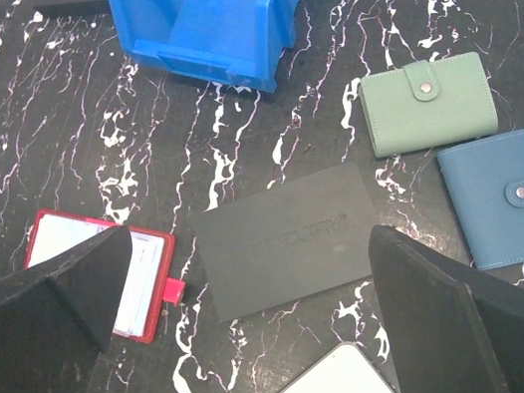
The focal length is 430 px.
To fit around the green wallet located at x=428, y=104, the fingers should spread 10.7 centimeters.
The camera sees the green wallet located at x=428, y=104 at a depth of 38.0 centimeters.
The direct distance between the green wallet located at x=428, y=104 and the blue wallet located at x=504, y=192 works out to 9.6 centimeters.
